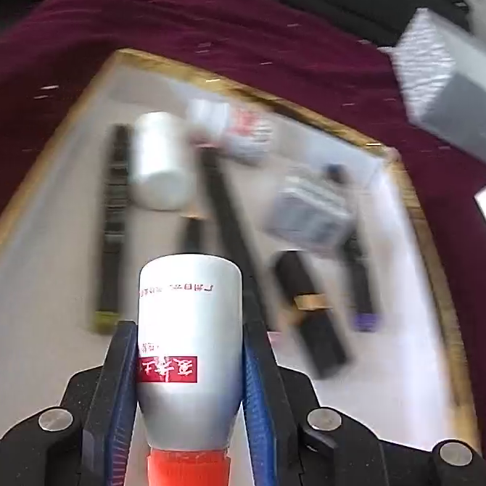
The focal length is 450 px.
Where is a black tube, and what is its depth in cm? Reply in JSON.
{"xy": [310, 314], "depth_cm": 21.5}
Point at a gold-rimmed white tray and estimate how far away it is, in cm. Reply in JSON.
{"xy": [9, 254], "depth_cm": 17.3}
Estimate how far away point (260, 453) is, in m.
0.07
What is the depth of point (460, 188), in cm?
42.1
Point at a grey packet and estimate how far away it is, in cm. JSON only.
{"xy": [310, 211], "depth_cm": 24.9}
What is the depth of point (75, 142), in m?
0.24
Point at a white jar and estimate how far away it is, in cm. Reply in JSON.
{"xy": [159, 160], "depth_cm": 23.3}
